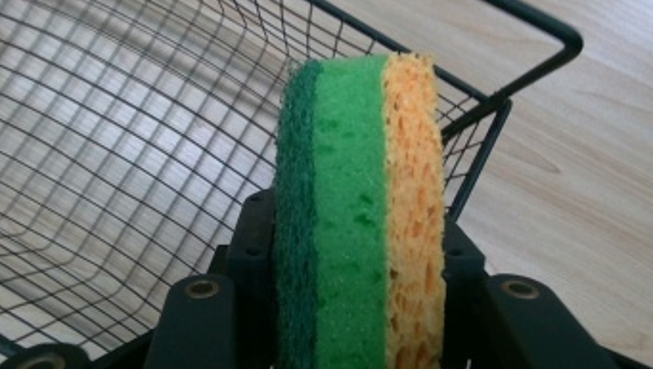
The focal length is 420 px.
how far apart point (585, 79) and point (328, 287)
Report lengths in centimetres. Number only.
23.3
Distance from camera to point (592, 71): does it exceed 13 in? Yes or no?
No.
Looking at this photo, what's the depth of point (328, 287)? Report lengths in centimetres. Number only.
6.4
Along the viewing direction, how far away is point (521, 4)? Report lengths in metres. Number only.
0.099
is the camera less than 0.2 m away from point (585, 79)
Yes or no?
No.
